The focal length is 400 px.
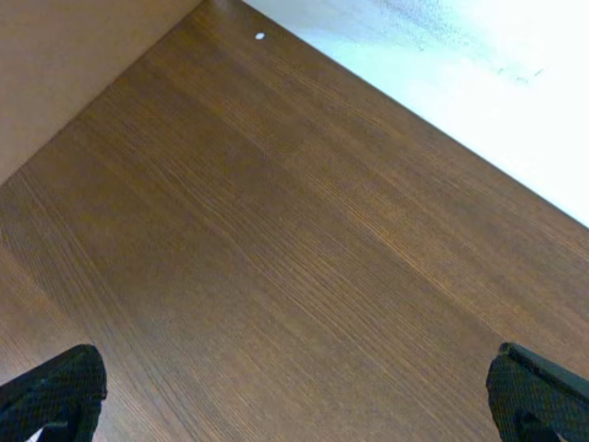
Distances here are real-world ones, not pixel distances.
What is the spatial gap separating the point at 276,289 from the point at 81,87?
1.138 feet

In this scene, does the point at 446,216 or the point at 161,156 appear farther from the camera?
the point at 161,156

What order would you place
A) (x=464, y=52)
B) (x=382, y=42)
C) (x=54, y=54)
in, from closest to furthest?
(x=464, y=52) < (x=382, y=42) < (x=54, y=54)

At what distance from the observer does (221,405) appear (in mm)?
389

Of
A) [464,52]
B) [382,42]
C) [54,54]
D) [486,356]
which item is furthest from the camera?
[54,54]

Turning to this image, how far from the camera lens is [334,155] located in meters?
0.461

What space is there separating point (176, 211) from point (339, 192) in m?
0.187

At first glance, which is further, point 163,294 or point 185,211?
point 185,211

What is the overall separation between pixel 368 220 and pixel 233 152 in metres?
0.177

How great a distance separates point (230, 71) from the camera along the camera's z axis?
512mm

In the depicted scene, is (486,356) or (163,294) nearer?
(486,356)

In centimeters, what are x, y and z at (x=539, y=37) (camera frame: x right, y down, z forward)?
(17.8, -13.4, 28.3)

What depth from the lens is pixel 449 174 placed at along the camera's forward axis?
1.442ft

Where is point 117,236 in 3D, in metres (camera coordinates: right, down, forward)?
(-0.201, 0.017, 0.456)

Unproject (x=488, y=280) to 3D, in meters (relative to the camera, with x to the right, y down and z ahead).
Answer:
(0.198, 0.061, 0.400)

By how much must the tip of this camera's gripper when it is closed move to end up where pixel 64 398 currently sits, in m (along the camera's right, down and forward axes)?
(-0.048, 0.002, -0.015)

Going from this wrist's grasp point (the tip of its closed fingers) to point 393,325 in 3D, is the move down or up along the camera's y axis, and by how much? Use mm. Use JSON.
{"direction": "down", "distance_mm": 71}

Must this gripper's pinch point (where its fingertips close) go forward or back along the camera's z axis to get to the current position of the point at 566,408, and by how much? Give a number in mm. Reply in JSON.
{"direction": "back", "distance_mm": 27}

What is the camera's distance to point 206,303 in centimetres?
42.1

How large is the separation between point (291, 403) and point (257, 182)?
0.236m

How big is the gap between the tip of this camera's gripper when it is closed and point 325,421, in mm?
322

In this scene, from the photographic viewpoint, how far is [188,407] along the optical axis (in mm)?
391

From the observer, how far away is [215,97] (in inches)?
19.75

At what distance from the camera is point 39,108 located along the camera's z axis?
0.469m

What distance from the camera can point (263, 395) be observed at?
1.272 ft

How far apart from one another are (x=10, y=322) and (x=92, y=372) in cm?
44.1

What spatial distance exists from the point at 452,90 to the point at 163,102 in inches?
13.49
